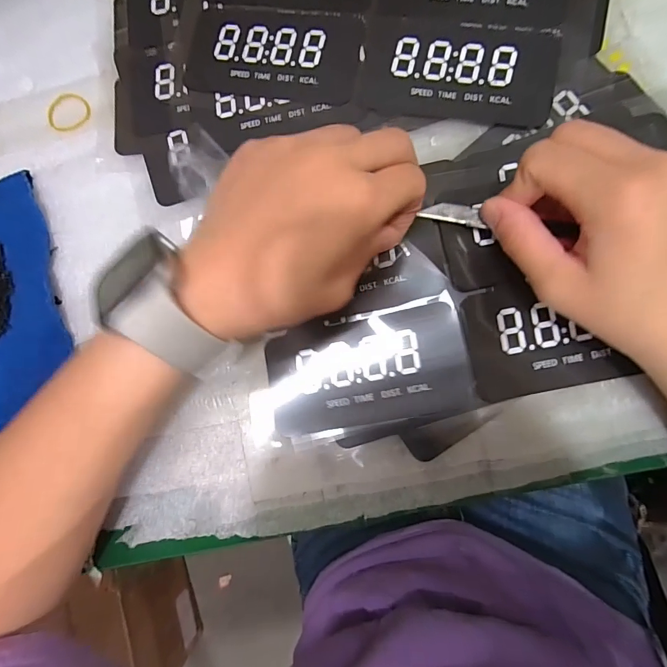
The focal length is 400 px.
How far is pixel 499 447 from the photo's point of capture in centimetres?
22.8

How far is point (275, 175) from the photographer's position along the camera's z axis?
16.3 centimetres

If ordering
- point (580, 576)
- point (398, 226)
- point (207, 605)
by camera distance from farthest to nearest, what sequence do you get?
point (207, 605) → point (580, 576) → point (398, 226)

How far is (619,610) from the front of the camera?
1.196 feet

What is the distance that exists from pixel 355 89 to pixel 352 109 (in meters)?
0.01

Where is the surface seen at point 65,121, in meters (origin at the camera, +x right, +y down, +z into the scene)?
(-0.184, -0.144, 0.262)

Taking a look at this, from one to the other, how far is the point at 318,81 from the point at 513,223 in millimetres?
149

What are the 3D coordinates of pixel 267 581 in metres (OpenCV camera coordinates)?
(-0.173, 0.639, 1.010)

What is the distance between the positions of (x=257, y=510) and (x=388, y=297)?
148 mm

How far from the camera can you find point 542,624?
0.31 metres

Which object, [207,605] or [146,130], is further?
[207,605]

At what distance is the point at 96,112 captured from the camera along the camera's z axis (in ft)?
0.85

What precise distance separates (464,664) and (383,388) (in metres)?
0.17

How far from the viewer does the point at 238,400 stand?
234 millimetres

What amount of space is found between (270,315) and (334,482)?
0.388 feet

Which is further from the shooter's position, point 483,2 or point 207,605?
point 207,605

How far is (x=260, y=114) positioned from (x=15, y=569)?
0.28 metres

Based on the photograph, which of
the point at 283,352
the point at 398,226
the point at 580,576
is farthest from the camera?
the point at 580,576

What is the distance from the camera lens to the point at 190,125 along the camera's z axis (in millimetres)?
253

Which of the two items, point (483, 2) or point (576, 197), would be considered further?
point (483, 2)

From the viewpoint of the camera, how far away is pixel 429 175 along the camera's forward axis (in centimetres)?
24.1

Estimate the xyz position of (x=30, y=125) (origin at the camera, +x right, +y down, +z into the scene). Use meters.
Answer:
(-0.212, -0.145, 0.265)

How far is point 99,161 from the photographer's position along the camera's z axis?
0.25m
